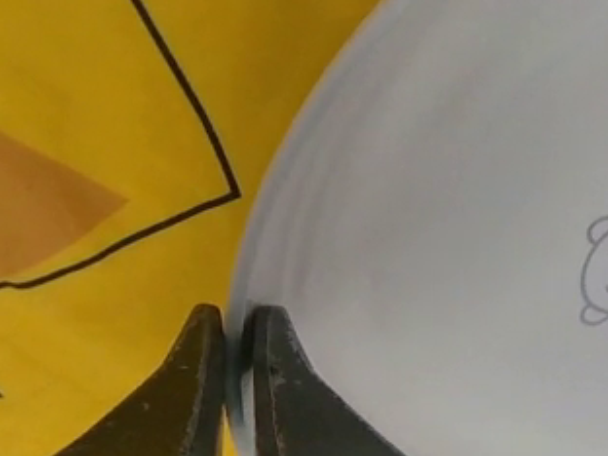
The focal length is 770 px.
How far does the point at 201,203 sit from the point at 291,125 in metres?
0.03

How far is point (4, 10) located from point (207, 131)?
0.05 metres

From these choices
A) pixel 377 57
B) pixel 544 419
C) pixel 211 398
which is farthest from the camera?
pixel 544 419

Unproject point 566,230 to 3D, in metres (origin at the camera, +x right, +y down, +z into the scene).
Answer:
(0.056, 0.001, 0.166)

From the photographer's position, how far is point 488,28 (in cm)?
14.2

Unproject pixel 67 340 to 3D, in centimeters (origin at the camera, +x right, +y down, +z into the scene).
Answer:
(-5.9, 2.8, 18.8)

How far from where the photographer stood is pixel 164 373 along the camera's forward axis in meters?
0.11

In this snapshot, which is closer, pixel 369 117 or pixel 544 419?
pixel 369 117

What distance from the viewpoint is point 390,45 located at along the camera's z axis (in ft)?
0.46

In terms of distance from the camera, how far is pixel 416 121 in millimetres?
148

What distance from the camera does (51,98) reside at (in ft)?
0.52

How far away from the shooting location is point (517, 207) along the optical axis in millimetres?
162

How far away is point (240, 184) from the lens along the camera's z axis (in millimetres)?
168

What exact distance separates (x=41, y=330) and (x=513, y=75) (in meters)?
0.12

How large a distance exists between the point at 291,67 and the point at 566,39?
5.3 centimetres

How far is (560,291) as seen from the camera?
0.570 ft

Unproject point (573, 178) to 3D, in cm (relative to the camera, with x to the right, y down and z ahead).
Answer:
(5.6, -1.0, 16.1)

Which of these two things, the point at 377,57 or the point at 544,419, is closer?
the point at 377,57

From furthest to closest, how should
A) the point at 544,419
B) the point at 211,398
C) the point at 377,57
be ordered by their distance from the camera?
1. the point at 544,419
2. the point at 377,57
3. the point at 211,398

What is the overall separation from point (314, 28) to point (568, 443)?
12.2 centimetres

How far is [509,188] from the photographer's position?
159mm

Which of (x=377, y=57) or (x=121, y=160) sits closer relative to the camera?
(x=377, y=57)

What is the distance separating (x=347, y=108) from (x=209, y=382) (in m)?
0.06
